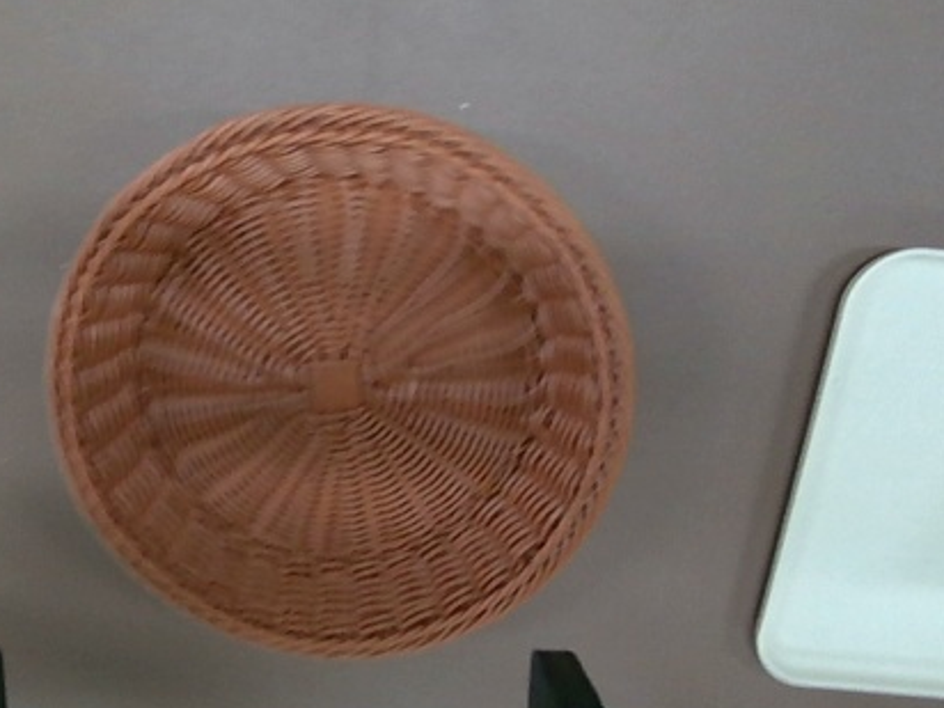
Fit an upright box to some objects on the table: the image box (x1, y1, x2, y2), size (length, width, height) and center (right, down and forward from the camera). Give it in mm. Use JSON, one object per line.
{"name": "brown wicker basket", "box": [50, 105, 632, 655], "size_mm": [285, 280, 60], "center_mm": [-71, 20, 465]}

